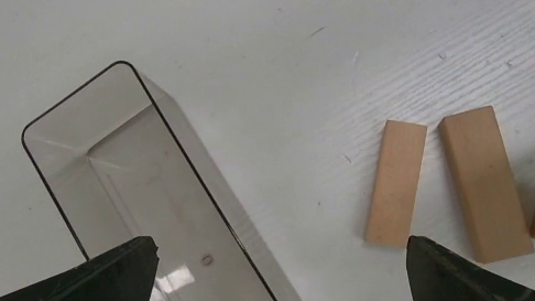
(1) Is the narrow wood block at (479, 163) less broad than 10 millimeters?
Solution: No.
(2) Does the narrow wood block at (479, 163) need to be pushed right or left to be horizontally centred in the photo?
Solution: left
